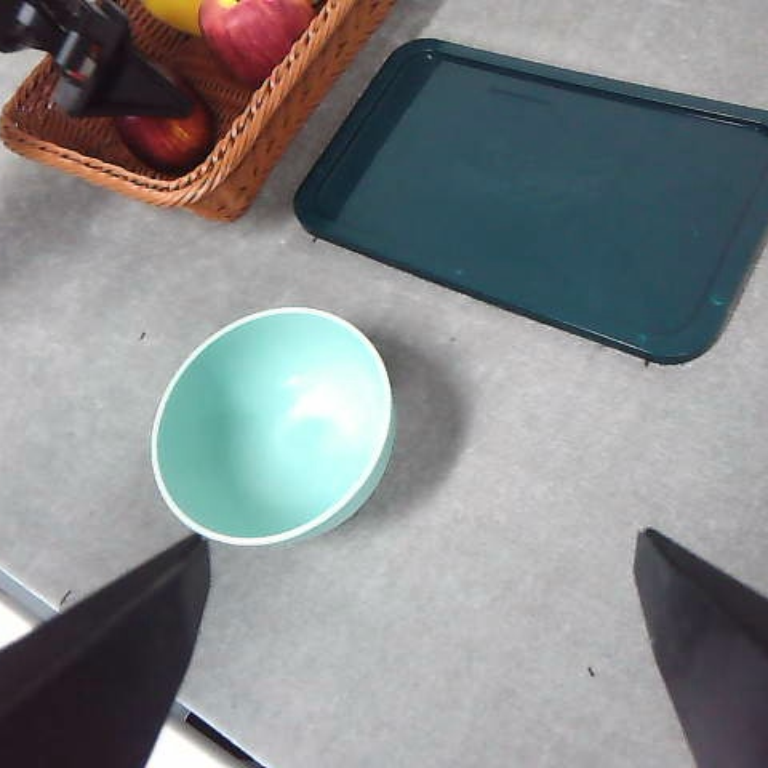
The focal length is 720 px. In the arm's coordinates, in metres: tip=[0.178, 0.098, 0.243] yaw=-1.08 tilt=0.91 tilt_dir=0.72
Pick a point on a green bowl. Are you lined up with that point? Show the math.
Green bowl: pixel (272, 426)
Where the gripper would land if it went straight down: (563, 693)
Error right in the picture: about -0.146 m
Error up in the picture: about 0.136 m
Picture right, in the arm's axes = (cos(yaw), sin(yaw)) = (cos(-1.08), sin(-1.08)) = (0.471, -0.882)
Picture up, in the arm's axes = (-sin(yaw), cos(yaw)) = (0.882, 0.471)
Move = error right * picture right + error up * picture up = -0.146 * (0.471, -0.882) + 0.136 * (0.882, 0.471) = (0.051, 0.193) m
Target = tip + move = (0.178, 0.098) + (0.051, 0.193) = (0.229, 0.291) m
Length of the move = sqrt(0.051^2 + 0.193^2) = 0.200 m
Lined up (within 0.02 m)? 0.200 >= 0.02, so no
